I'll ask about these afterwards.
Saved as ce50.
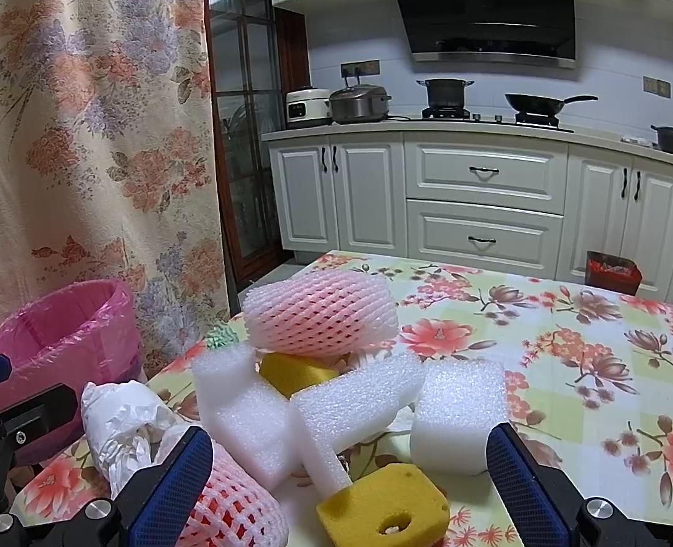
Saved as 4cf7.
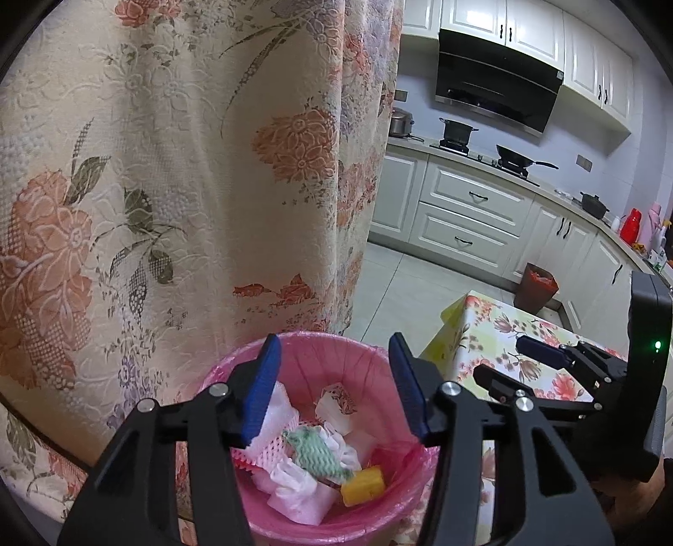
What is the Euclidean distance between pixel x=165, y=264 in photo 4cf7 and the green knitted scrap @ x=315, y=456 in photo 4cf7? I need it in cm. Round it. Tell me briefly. Close to 26 cm.
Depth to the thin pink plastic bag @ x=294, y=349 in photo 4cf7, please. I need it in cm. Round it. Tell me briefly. 30 cm or so.
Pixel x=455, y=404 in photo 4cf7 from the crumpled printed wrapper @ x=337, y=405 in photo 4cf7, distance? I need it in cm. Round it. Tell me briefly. Approximately 28 cm.
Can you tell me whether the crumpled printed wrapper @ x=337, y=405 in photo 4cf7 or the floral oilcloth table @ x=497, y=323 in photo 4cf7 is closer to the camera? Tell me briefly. The crumpled printed wrapper is closer to the camera.
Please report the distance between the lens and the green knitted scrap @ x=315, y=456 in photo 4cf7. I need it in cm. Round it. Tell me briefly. 25 cm.
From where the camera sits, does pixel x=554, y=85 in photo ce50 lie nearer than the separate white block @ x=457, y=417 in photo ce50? No
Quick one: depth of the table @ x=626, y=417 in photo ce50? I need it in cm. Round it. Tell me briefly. The table @ x=626, y=417 in photo ce50 sits about 24 cm away.
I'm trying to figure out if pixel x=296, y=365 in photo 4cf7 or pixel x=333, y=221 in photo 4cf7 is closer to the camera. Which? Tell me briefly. It looks like pixel x=333, y=221 in photo 4cf7 is nearer.
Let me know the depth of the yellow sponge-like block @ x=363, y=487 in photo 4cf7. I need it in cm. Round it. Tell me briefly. Somewhere near 21 cm.
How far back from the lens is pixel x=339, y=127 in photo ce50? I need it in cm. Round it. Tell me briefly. Estimated at 177 cm.
